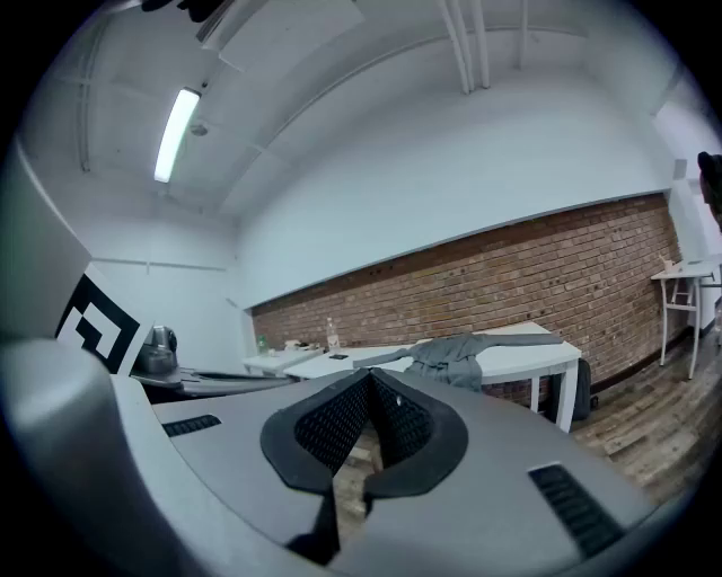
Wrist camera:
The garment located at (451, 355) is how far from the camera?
2.4 feet

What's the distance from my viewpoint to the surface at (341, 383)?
0.3 feet

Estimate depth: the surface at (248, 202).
7.7 feet

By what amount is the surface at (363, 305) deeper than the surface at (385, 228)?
0.8 feet

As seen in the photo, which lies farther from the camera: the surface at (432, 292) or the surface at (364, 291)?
the surface at (364, 291)

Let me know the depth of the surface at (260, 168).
5.9 feet

